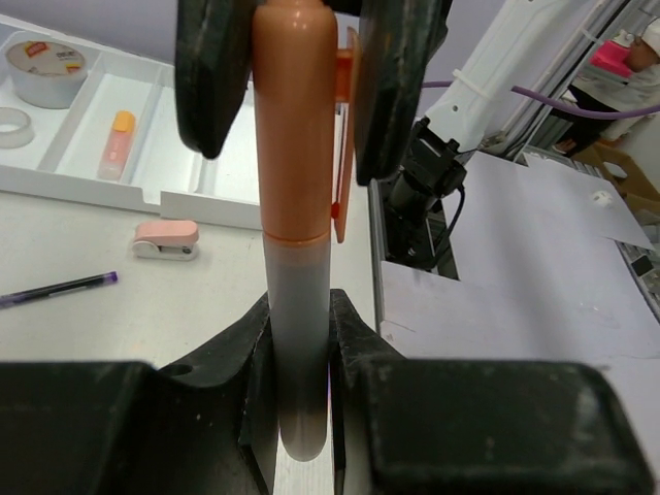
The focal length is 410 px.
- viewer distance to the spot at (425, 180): 51 centimeters.
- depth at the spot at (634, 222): 83 centimeters.
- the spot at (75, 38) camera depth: 65 centimeters.
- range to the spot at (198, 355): 8 centimeters.
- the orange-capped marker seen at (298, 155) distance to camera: 7 centimeters.
